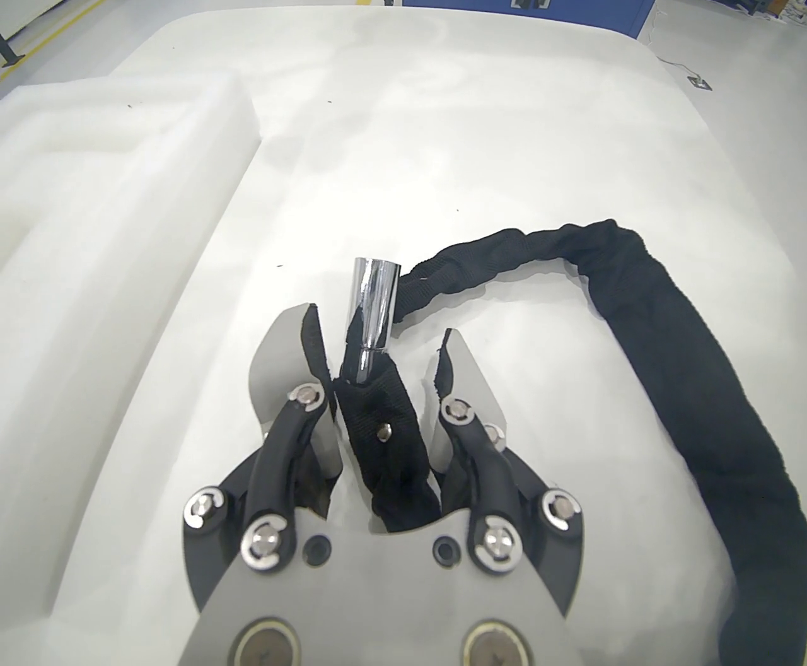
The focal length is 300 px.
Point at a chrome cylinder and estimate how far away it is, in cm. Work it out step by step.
Position in the image: (374, 290)
Opposite edges: (362, 383), (378, 260)
Size in the image = √((378 − 362)² + (383 − 260)²) = 124 px
Real size ≈ 4.8 cm
Depth = focal length × real size / size in the image = 300 × 4.8 / 124 = 11.6 cm
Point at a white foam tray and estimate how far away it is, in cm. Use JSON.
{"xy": [121, 174], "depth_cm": 15.8}
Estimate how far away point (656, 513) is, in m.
0.116
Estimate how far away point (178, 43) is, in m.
0.312
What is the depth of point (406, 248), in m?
0.180
